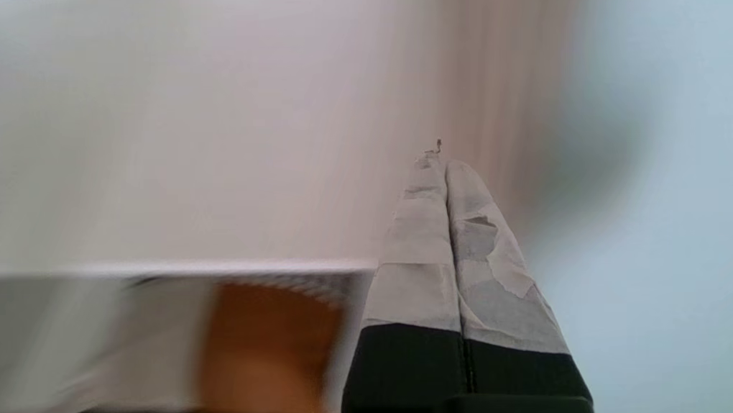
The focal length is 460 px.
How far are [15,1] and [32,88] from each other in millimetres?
253

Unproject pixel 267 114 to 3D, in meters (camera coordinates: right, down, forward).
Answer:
(-0.096, -0.090, 0.459)

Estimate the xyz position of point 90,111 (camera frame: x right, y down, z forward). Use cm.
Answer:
(-29.0, -10.1, 50.4)

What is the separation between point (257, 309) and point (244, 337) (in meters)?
0.047

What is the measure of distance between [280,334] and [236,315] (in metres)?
0.085

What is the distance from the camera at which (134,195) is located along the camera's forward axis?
16.52 inches

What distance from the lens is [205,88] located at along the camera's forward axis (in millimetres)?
498

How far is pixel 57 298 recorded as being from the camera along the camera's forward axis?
936mm

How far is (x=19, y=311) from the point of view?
85.8cm

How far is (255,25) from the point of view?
553mm

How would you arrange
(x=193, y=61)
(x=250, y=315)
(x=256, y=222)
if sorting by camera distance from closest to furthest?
1. (x=256, y=222)
2. (x=193, y=61)
3. (x=250, y=315)

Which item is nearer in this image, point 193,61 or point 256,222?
point 256,222

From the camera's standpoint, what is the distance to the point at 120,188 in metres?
0.427

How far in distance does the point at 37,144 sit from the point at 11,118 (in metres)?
0.068

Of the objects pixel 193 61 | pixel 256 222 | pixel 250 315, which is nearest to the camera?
pixel 256 222

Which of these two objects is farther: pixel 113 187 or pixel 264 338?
pixel 264 338

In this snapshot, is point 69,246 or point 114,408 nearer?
point 69,246

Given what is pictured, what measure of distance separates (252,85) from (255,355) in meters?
0.392

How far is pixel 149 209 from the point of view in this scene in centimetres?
40.7

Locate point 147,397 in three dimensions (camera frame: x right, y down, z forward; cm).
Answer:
(-32.1, 28.1, 70.6)

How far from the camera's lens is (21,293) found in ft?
2.834

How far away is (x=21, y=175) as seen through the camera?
459 mm

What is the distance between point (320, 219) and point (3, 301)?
2.464 ft
